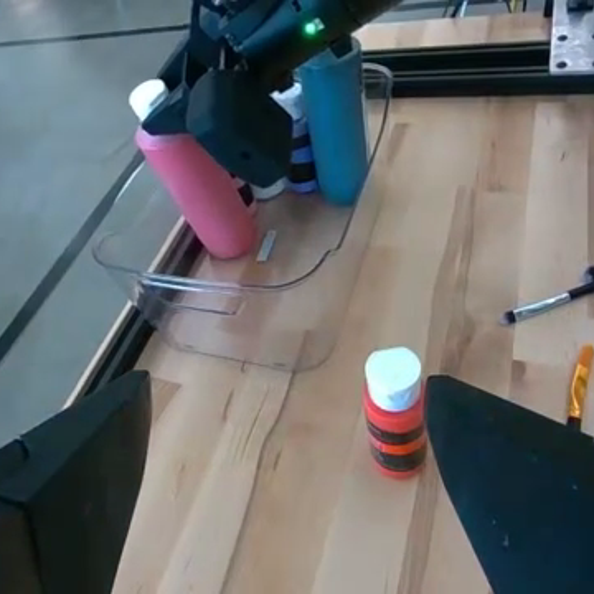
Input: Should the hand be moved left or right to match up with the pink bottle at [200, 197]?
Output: Confirmed: left.
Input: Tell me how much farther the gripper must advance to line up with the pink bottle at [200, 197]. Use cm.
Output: I'd say 33.7 centimeters.
